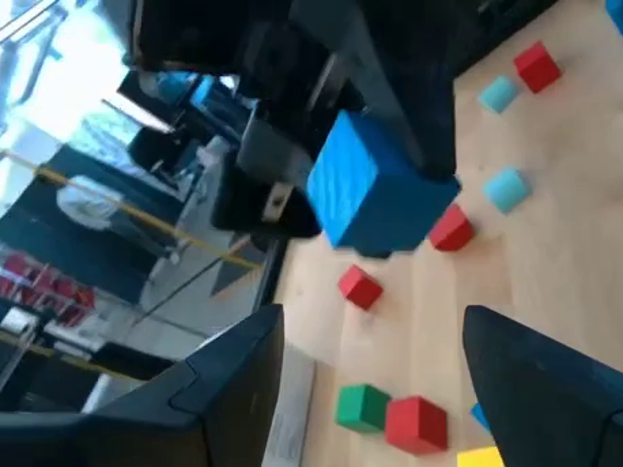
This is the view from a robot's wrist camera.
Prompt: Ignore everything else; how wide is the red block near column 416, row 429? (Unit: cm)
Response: 4.2 centimetres

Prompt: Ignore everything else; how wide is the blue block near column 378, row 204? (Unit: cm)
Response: 4.1 centimetres

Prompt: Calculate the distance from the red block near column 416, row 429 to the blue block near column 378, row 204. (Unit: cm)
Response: 21.2 centimetres

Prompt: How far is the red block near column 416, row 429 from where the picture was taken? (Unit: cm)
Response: 28.3 centimetres

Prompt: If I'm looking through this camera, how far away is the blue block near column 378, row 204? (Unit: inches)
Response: 4.7 inches

